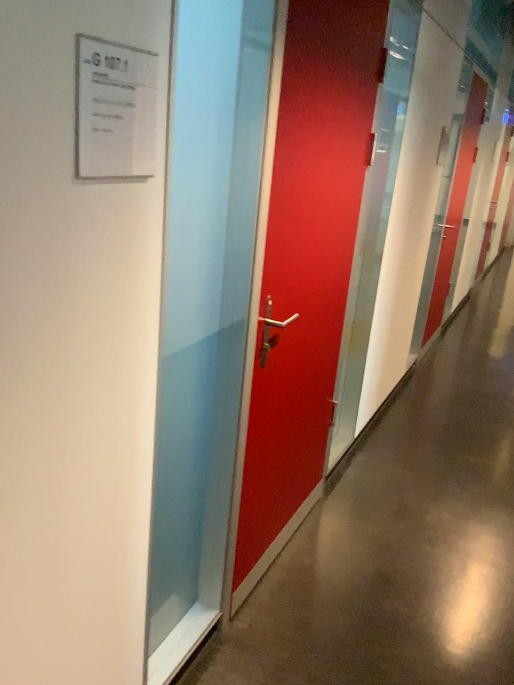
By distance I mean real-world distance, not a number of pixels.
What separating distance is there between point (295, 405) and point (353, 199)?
81 cm

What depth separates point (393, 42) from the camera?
2591 mm

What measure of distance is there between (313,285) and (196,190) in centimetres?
82

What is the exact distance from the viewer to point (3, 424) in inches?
40.5

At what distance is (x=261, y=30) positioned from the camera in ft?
5.34

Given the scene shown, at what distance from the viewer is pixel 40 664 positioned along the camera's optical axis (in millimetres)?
1258

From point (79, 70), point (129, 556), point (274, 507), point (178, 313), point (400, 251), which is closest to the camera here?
point (79, 70)

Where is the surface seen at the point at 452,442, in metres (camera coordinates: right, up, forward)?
(1.14, -0.58, 3.76)

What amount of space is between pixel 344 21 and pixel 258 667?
6.66 feet

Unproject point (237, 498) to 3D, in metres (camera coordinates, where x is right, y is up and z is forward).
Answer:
(-0.06, -0.49, 2.06)

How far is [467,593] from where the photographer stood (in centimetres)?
246

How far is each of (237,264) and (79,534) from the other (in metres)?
0.86

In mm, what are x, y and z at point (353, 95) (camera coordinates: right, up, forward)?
(337, 861, 2280)

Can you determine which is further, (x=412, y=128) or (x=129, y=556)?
(x=412, y=128)

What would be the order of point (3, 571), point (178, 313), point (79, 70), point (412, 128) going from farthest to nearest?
point (412, 128) > point (178, 313) > point (3, 571) > point (79, 70)

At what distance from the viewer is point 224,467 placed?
6.49ft

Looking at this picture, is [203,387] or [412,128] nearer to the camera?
[203,387]

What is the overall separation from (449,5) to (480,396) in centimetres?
249

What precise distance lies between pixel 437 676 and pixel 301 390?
1074 mm

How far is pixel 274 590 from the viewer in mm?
2390

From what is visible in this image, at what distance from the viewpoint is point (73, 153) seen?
3.44 feet

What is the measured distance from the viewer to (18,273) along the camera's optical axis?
995mm

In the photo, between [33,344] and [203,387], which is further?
[203,387]
